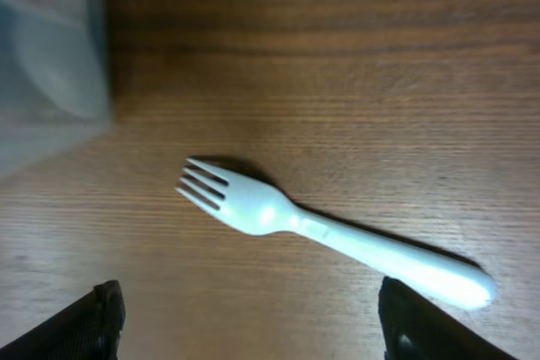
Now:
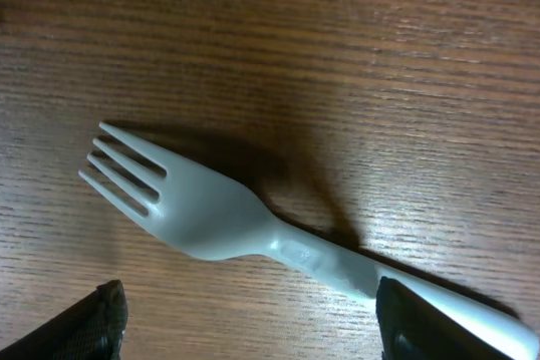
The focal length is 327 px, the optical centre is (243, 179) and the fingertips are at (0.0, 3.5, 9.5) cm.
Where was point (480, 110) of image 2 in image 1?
[416, 127]
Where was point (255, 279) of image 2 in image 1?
[288, 249]
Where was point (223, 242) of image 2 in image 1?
[264, 223]
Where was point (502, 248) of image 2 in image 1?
[455, 216]
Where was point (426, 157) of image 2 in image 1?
[387, 160]
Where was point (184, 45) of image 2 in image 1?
[232, 109]
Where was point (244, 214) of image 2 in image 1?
[276, 205]
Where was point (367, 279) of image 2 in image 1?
[365, 244]
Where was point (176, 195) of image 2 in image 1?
[234, 196]
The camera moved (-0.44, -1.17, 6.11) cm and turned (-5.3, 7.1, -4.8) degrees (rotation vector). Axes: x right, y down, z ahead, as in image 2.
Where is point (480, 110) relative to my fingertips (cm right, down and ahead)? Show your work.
Match in image 1: (416, 127)
Lens distortion: small
Corrected for the turn = (416, 127) rotated by (5.3, -7.1, 4.8) degrees = (374, 112)
Disparity in x = 374 - 480 = -106 px
Pixels from centre = 374 - 243 = 131 px
Depth = (focal length * move right - pixels from centre * move ahead) / disparity = (327 * (-0.44) - 131 * 6.11) / (-106) = (-143.88 - 800.41) / (-106) = -944.29 / (-106) = 8.9 cm
Right of the camera = (x - centre x) * depth / focal length = (480 - 243) * 8.9 / 327 = 6.5 cm
Down from the camera = (y - centre y) * depth / focal length = (110 - 179) * 8.9 / 327 = -1.9 cm
Offset = (right, down, depth) - fingertips = (6.5, -1.9, 8.9) - (0.0, 3.5, 9.5) = (6.5, -5.4, -0.6) cm
Would closing now pinch that exact spot? no
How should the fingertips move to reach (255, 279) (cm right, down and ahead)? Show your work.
Match in image 1: (288, 249)
Lens distortion: small
Corrected for the turn = (288, 249) rotated by (5.3, -7.1, 4.8) degrees = (242, 219)
Disparity in y = 219 - 279 = -60 px
Pixels from centre = 219 - 179 = 40 px
Depth = (focal length * move down - pixels from centre * move ahead) / disparity = (327 * (-1.17) - 40 * 6.11) / (-60) = (-382.59 - 244.4) / (-60) = -626.99 / (-60) = 10.4 cm
Right of the camera = (x - centre x) * depth / focal length = (255 - 243) * 10.4 / 327 = 0.4 cm
Down from the camera = (y - centre y) * depth / focal length = (279 - 179) * 10.4 / 327 = 3.2 cm
Offset = (right, down, depth) - fingertips = (0.4, 3.2, 10.4) - (0.0, 3.5, 9.5) = (0.4, -0.3, 0.9) cm
Would closing now pinch that exact spot? maybe
